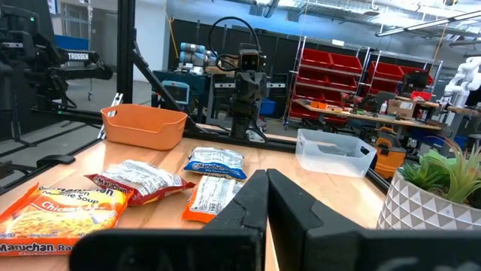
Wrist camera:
Imagine showing someone this image flipped left-to-right; which object would they see farther left, the red Maruchan packet at (131, 176) or the red-and-yellow Maruchan packet at (54, 214)? -> The red Maruchan packet
Which way would a fan aimed from the red-and-yellow Maruchan packet at (54, 214) at the red Maruchan packet at (131, 176) push the air, right or left as seen by the camera? -> Right
